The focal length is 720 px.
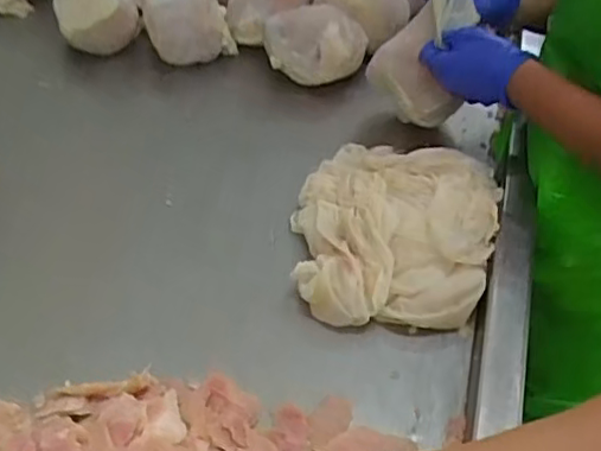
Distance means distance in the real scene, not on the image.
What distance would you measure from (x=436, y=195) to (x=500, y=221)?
0.070 meters

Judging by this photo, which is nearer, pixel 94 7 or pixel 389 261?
pixel 389 261

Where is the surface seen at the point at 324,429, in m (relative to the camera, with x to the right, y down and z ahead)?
(0.021, 0.178, 0.632)

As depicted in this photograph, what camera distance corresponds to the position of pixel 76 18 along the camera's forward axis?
1.062 meters

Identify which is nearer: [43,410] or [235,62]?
[43,410]

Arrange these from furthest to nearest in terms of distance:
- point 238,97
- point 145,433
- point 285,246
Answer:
point 238,97 → point 285,246 → point 145,433

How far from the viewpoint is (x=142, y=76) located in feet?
3.532

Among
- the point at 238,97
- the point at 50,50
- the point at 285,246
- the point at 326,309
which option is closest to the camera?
the point at 326,309

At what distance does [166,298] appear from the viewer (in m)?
0.818

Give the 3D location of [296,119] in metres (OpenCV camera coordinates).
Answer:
(-0.005, -0.146, 0.996)

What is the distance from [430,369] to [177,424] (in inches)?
9.46

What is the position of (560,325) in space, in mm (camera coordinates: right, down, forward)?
(306, 119, 866)

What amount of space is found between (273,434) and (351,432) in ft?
0.220

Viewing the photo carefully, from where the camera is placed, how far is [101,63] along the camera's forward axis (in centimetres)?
110.1

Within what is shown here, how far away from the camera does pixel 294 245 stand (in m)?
0.814

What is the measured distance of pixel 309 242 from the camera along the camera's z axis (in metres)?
0.802

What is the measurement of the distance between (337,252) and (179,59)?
0.503 m

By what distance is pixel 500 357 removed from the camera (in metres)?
0.642

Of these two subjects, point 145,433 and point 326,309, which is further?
point 326,309

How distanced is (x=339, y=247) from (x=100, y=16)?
55.8 cm

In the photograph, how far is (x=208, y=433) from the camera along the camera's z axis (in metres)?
0.589

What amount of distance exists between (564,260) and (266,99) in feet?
1.537

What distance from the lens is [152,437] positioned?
0.571 m
